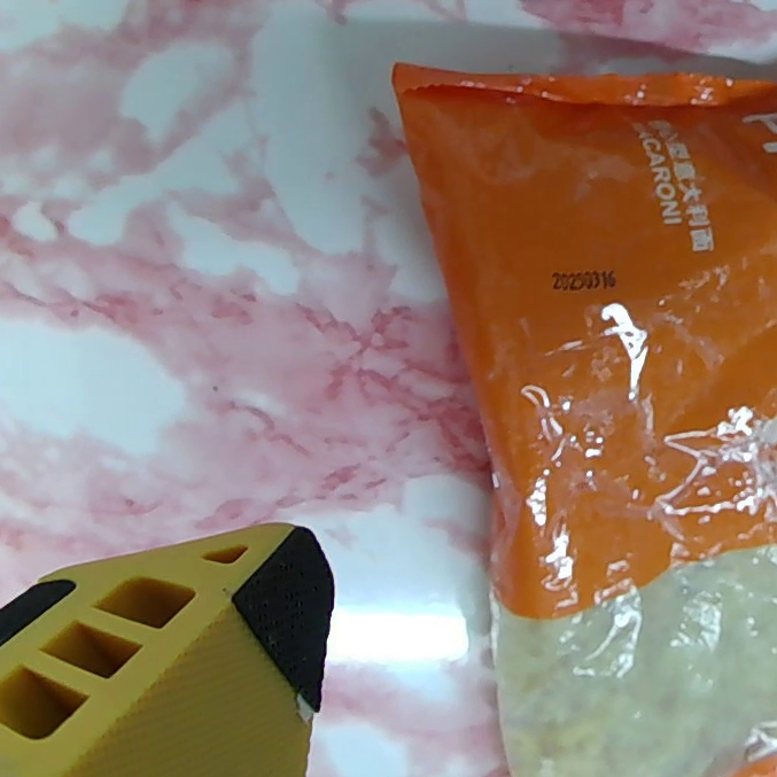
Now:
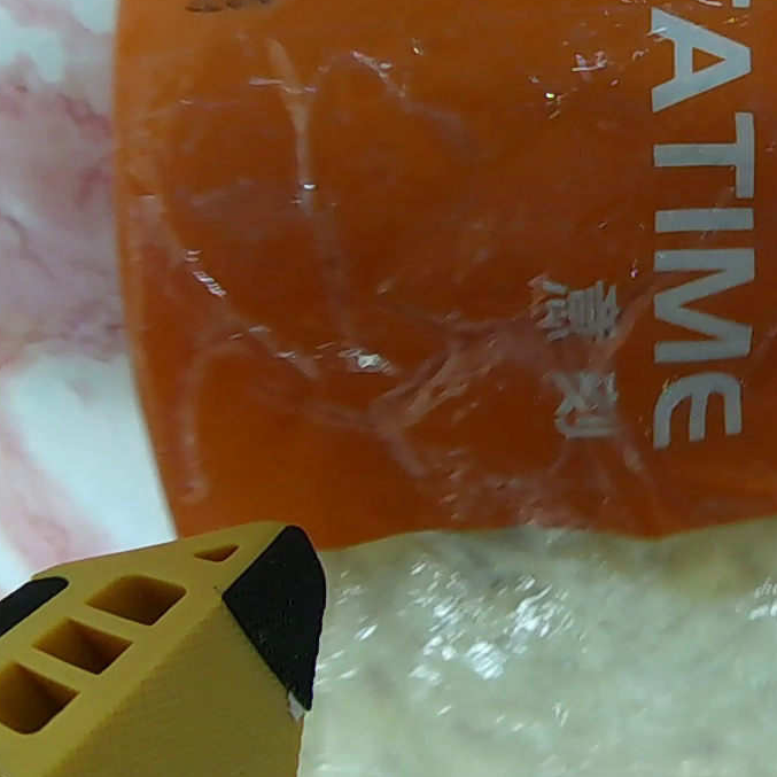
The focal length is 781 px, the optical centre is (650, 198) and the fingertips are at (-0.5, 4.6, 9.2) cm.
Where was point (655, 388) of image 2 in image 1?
out of view
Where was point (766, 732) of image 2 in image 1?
out of view
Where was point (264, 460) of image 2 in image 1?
[600, 547]
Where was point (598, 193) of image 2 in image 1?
[774, 371]
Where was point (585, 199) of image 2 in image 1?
[769, 375]
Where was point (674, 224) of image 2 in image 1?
out of view
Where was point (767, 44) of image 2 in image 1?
out of view
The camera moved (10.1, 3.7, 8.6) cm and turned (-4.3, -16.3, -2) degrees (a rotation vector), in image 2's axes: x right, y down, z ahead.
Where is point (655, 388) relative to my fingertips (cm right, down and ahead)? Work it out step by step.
Same point in image 1: out of view, so can't triangulate
Depth ≈ 11.9 cm
Right of the camera = (x - centre x) * depth / focal length = (655 - 650) * 11.9 / 781 = 0.1 cm
Down from the camera = (y - centre y) * depth / focal length = (388 - 198) * 11.9 / 781 = 2.9 cm
Offset = (right, down, depth) - fingertips = (0.1, 2.9, 11.9) - (-0.5, 4.6, 9.2) = (0.6, -1.7, 2.7) cm
Between the fingers? no
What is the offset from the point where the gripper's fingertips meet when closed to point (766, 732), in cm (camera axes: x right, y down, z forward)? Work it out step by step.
Same point in image 1: out of view, so can't triangulate
Depth ≈ 13.7 cm
Right of the camera ≈ 2.5 cm
Down from the camera ≈ 11.7 cm
Offset = (right, down, depth) - fingertips = (2.5, 11.7, 13.7) - (-0.5, 4.6, 9.2) = (3.0, 7.1, 4.5) cm
Between the fingers? no
